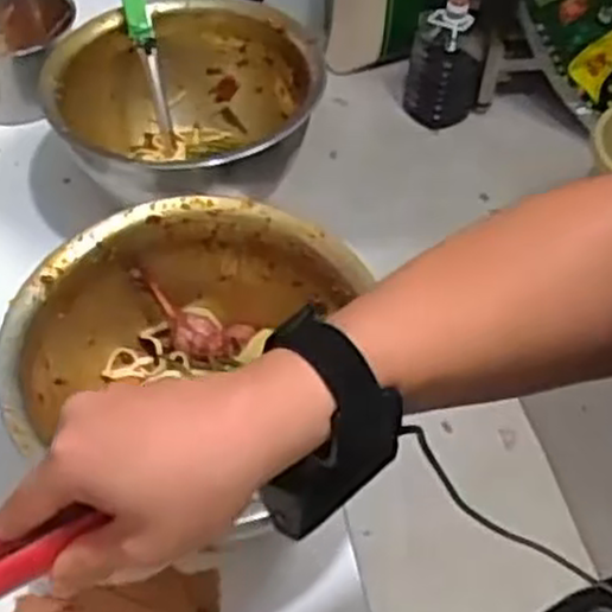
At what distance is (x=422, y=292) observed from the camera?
426mm

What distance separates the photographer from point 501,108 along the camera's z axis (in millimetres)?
2320

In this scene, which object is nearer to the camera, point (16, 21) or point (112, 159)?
point (112, 159)

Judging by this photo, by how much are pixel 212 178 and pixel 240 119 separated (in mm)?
225

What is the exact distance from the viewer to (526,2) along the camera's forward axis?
2.196 metres

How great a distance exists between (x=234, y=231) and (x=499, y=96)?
172.3cm

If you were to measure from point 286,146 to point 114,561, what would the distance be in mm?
537

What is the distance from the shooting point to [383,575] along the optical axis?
56.39 inches

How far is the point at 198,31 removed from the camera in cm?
98.6

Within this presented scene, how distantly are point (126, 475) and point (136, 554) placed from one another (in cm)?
3.5

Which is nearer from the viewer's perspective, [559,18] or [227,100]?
[227,100]

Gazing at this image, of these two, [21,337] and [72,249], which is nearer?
[21,337]

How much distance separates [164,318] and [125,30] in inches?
14.06

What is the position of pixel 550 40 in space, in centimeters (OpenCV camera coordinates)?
(58.3, -64.3, 220.3)

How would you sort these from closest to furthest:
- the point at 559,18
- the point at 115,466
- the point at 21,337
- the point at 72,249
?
the point at 115,466 < the point at 21,337 < the point at 72,249 < the point at 559,18

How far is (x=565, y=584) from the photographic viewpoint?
1469 millimetres

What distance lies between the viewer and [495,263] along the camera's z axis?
0.432 meters

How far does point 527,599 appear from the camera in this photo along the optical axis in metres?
1.477

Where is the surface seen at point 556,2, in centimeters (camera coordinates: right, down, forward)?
(57.4, -70.5, 210.6)

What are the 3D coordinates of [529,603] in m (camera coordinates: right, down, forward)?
(0.325, 0.437, 1.479)

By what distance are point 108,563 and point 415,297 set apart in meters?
0.181

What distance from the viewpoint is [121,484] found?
1.241 feet

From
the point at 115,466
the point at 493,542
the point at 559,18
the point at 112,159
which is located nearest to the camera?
the point at 115,466
